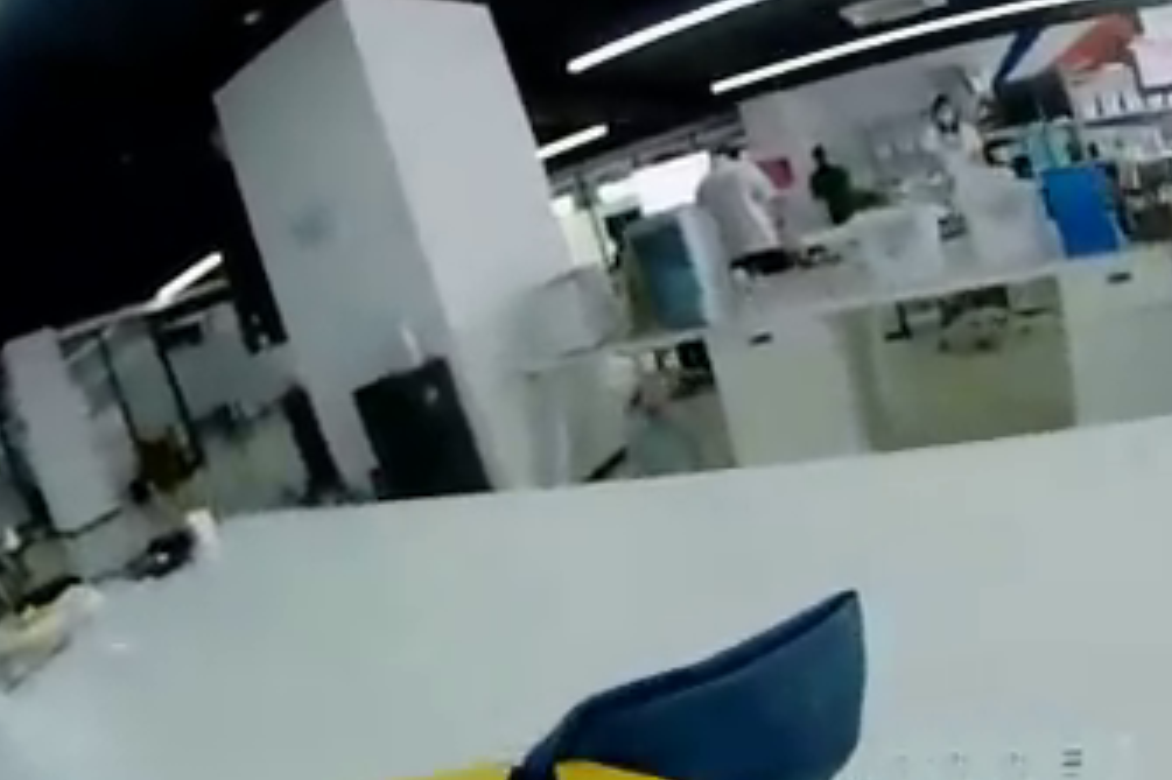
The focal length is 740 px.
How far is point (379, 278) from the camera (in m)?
3.02
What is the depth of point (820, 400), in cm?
224.1
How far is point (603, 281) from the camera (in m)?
2.71
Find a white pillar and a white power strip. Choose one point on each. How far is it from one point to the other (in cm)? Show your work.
White pillar: pixel (379, 127), depth: about 276.7 cm
White power strip: pixel (977, 771), depth: about 38.0 cm
Gap across the image: about 174.7 cm
Depth gap = 276.7 - 38.0 = 238.7 cm
Distance = sqrt(gap across the image^2 + depth gap^2) = sqrt(174.7^2 + 238.7^2) = 295.8 cm
